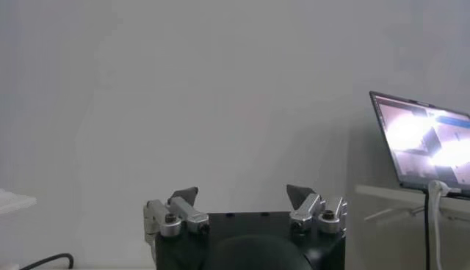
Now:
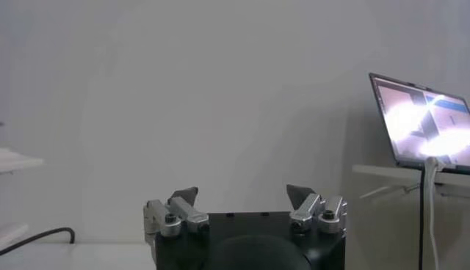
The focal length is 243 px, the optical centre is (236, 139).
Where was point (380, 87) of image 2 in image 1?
[381, 106]
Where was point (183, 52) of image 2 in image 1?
[184, 75]
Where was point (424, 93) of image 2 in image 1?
[427, 110]
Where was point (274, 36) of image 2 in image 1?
[273, 56]
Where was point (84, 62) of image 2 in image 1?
[86, 88]
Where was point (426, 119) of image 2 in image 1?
[429, 137]
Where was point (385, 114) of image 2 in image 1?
[386, 132]
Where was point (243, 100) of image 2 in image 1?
[243, 121]
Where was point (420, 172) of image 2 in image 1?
[424, 195]
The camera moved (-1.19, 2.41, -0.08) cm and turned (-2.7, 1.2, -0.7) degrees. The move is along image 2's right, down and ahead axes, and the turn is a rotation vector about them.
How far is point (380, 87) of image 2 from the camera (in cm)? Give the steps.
Match in image 1: (381, 106)
Lens distortion: small
With the camera's turn undone = (381, 106) rotated by (2.7, -1.2, 0.7) degrees = (376, 96)
Parallax in y = 96 - 87 = 9 px, too small to triangulate
Depth by eye ~ 63.7 cm
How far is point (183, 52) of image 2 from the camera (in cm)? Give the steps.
Match in image 1: (184, 75)
Lens distortion: small
With the camera's turn undone = (184, 75) rotated by (2.7, -1.2, 0.7) degrees = (179, 62)
Parallax in y = 62 - 52 = 10 px
Pixels from centre = 62 - 139 = -77 px
Depth = (focal length * move down - pixels from centre * move ahead) / parallax = (243 * 2.41 - (-77) * (-0.08)) / 10 = (585.63 - 6.16) / 10 = 579.47 / 10 = 57.9 cm
